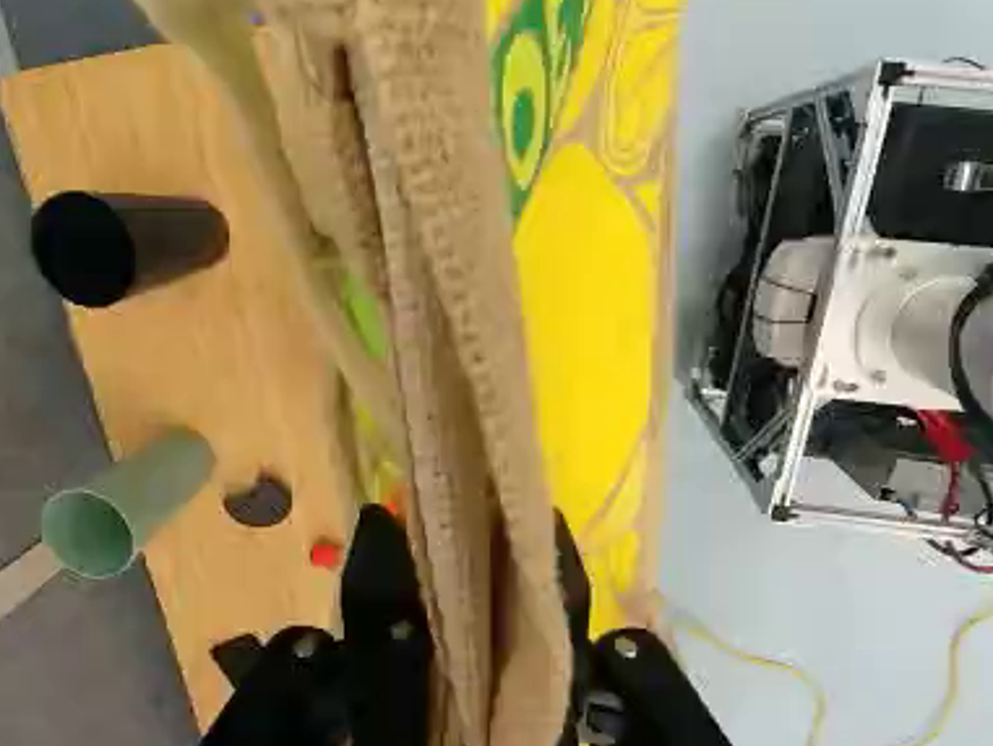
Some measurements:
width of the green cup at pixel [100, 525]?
0.073 m.

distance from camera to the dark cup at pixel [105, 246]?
0.540 m.

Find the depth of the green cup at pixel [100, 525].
0.593 m.

